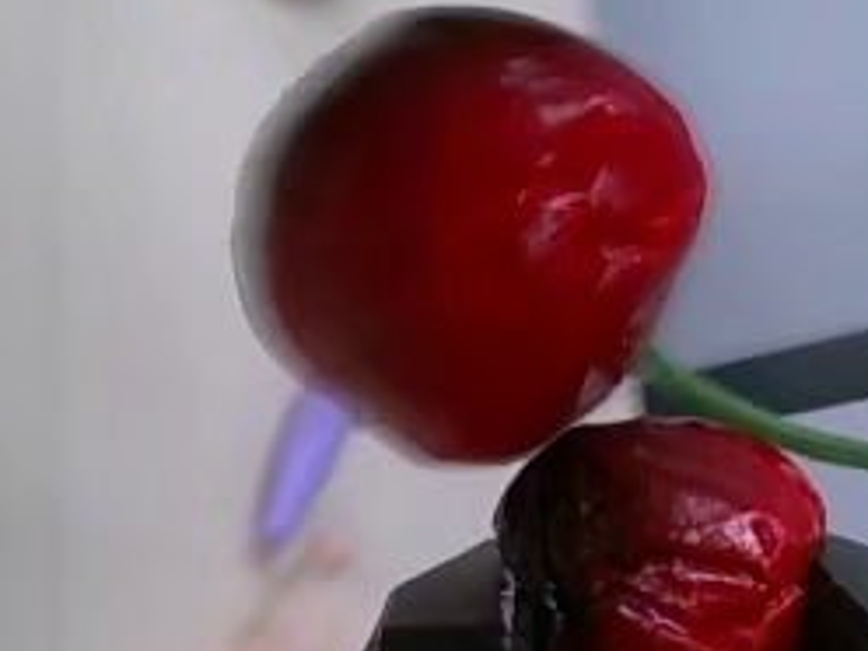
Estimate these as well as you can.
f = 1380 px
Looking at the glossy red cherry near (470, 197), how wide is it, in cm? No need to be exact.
3 cm
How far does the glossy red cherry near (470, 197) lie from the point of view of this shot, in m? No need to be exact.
0.08 m
